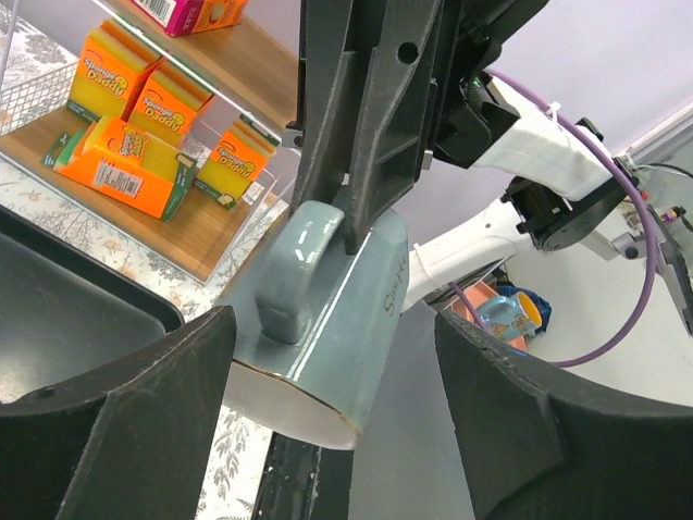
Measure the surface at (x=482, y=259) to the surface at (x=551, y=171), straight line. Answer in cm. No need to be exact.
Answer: 16
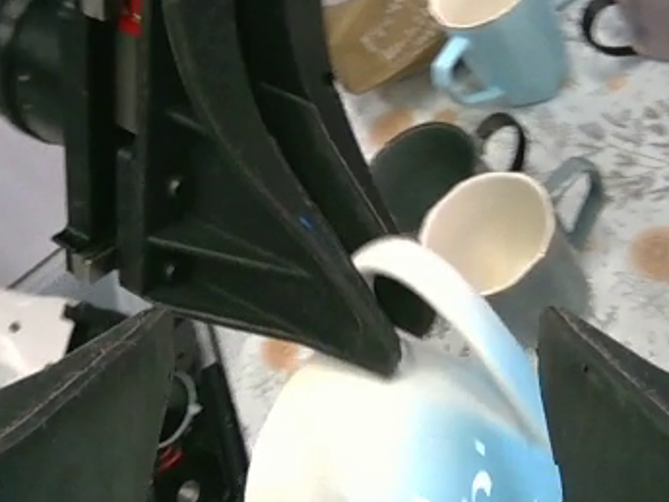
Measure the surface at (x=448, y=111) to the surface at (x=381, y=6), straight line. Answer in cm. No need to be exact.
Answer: 12
